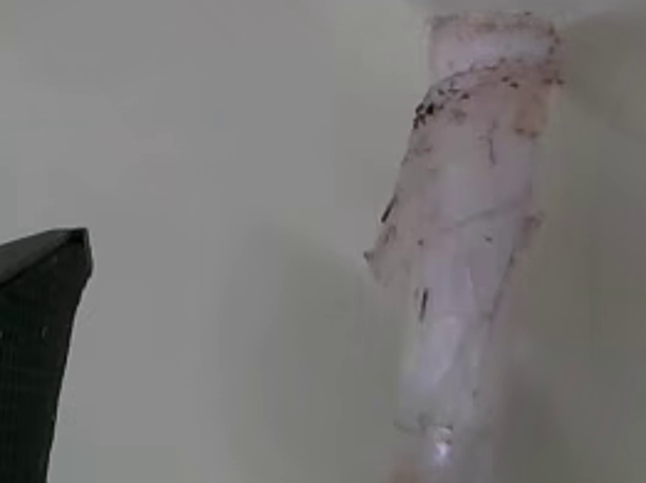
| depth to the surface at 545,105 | 12.7cm |
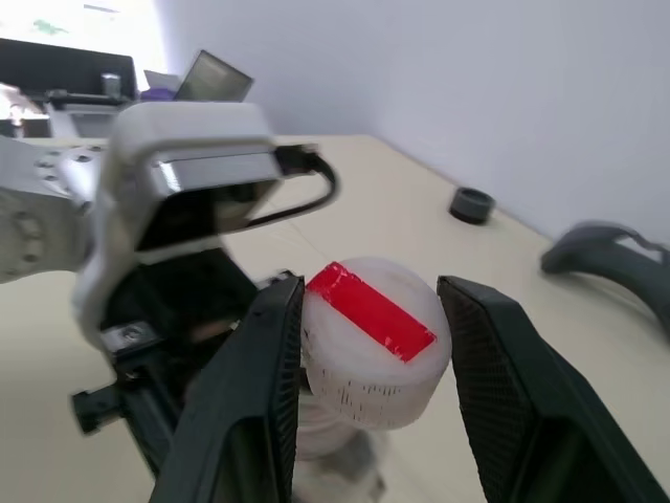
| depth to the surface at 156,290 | 14.1cm |
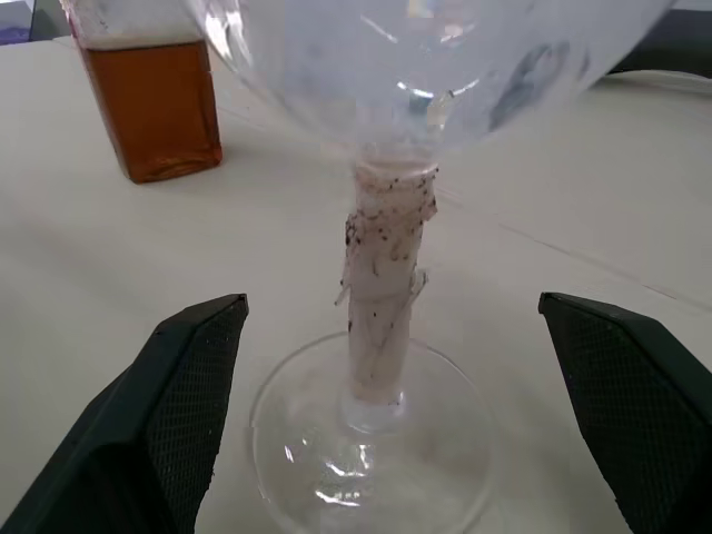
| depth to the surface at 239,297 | 9.6cm |
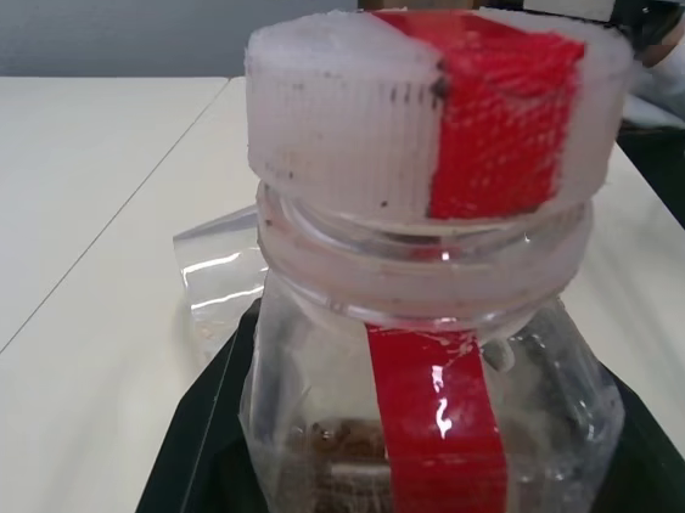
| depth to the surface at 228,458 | 6.0cm |
